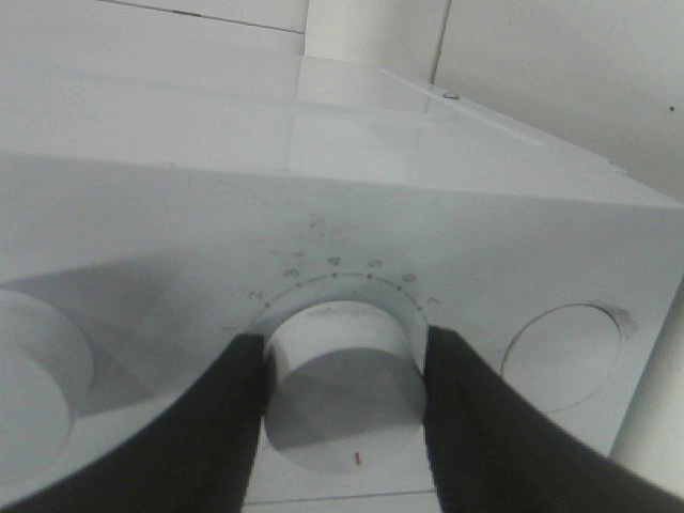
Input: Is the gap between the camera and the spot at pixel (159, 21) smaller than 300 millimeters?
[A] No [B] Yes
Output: [A] No
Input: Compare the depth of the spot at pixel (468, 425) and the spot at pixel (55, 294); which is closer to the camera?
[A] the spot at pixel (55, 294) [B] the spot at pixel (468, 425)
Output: [B] the spot at pixel (468, 425)
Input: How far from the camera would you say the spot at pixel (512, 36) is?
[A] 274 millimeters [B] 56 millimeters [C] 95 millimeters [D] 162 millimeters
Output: [A] 274 millimeters
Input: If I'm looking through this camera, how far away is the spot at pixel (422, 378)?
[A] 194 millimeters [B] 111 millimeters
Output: [B] 111 millimeters
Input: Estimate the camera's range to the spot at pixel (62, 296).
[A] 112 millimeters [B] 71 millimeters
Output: [A] 112 millimeters
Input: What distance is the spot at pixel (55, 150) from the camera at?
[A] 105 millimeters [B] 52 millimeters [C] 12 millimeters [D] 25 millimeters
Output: [A] 105 millimeters
